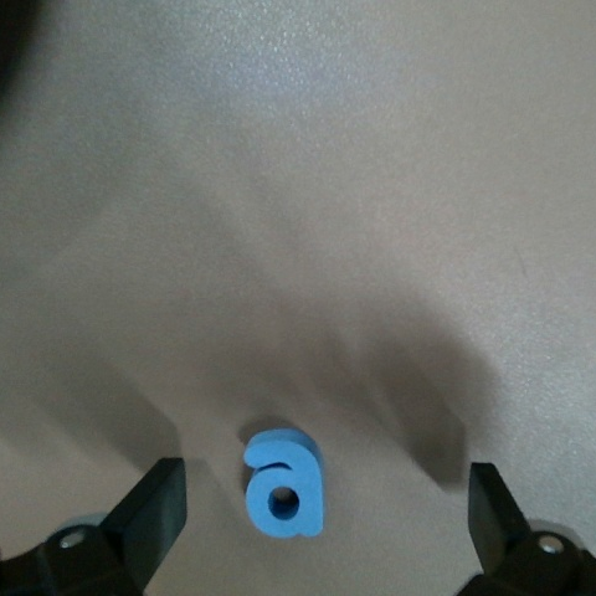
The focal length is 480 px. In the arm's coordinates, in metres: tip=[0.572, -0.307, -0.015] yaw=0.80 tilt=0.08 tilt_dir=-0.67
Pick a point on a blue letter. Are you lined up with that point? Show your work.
Blue letter: at (284, 497)
Going straight down, the gripper lands at: (328, 485)
Error right in the image ≈ -0.013 m
Error up in the image ≈ 0.002 m
Image right, in the arm's axes = (cos(yaw), sin(yaw)) = (cos(0.80), sin(0.80)) = (0.697, 0.717)
Image up, in the arm's axes = (-sin(yaw), cos(yaw)) = (-0.717, 0.697)
Move = error right × image right + error up × image up = -0.013 × (0.697, 0.717) + 0.002 × (-0.717, 0.697) = (-0.010, -0.008) m
Goal = tip + move = (0.572, -0.307) + (-0.010, -0.008) = (0.562, -0.315) m
Length of the move = √((-0.010)² + (-0.008)²) = 0.013 m
Lined up (within 0.02 m)? 0.013 < 0.02, so yes
